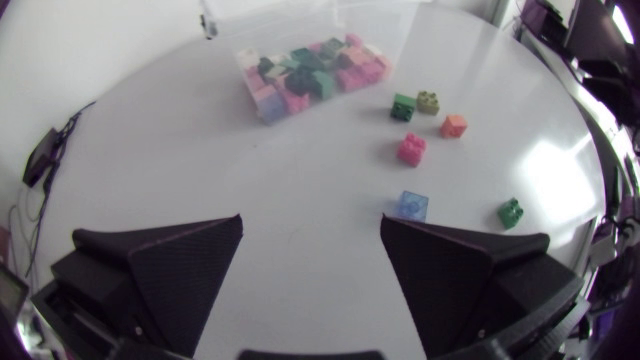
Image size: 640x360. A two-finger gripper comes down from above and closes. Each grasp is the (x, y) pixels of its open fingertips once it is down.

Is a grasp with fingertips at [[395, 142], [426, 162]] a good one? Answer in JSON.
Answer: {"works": true}

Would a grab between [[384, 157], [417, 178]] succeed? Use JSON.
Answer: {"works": false, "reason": "misses"}

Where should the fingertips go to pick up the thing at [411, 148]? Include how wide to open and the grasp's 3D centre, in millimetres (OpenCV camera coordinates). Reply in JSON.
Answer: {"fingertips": [[394, 141], [427, 161]], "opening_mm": 53, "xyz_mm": [133, -15, 279]}

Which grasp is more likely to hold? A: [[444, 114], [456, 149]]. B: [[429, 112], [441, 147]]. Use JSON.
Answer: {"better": "A", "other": "slips"}

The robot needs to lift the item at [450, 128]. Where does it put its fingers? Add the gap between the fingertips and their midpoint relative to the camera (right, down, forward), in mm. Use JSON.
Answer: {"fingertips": [[433, 121], [468, 140]], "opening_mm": 63, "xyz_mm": [211, -48, 290]}

